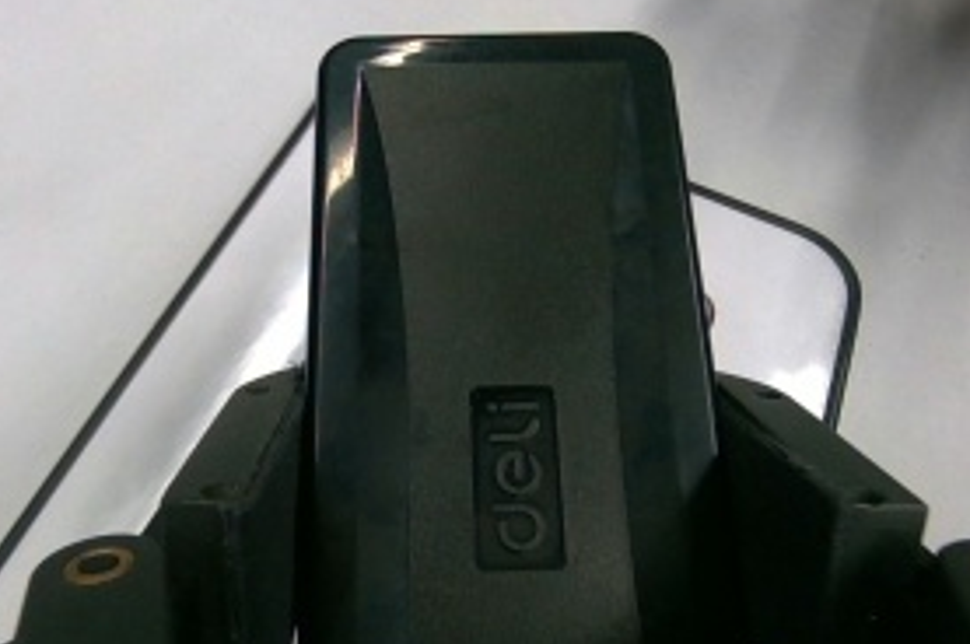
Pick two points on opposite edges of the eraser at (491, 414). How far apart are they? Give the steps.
Physical span: about 4.4 cm
Opposite edges: (309, 414), (712, 414)
Span in pixels = 712 - 309 = 403 px
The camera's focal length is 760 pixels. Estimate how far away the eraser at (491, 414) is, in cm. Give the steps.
Distance from the camera = focal length * physical span / span in pixels = 760 * 4.4 / 403 = 8.3 cm
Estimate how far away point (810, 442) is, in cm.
7.5
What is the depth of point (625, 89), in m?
0.093
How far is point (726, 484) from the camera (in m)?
0.081
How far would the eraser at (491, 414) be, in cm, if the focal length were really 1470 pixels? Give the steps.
Distance from the camera = focal length * physical span / span in pixels = 1470 * 4.4 / 403 = 16.0 cm
